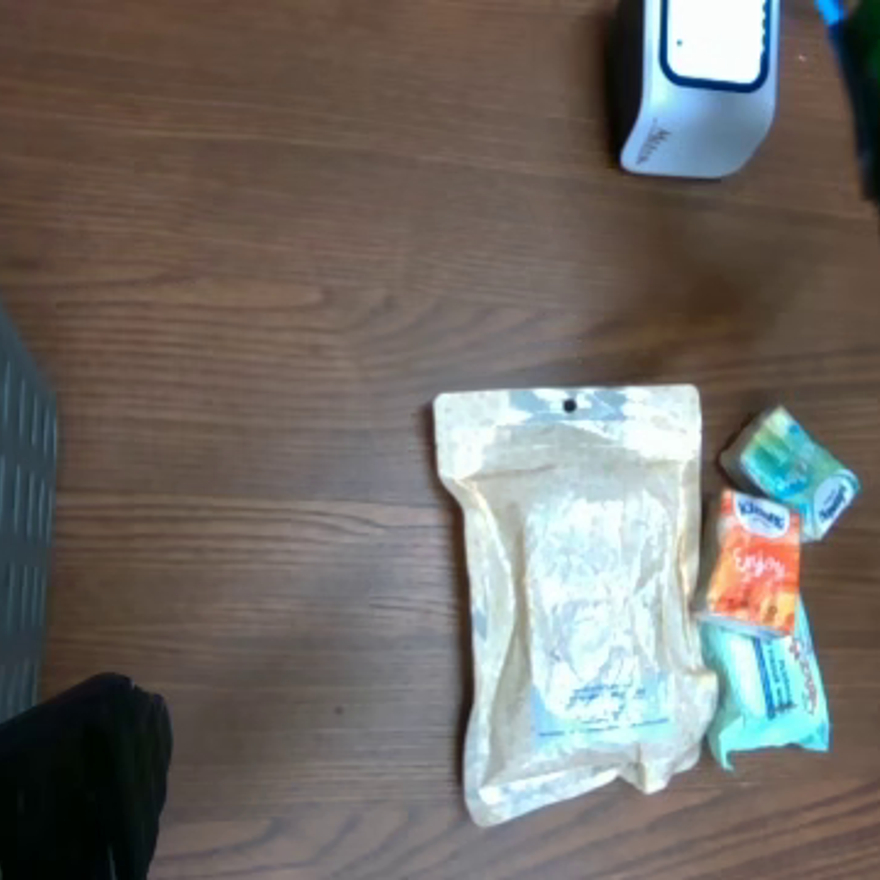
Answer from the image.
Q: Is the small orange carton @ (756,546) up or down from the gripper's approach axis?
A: down
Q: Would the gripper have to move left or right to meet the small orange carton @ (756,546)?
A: right
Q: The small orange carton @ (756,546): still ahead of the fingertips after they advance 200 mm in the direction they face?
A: yes
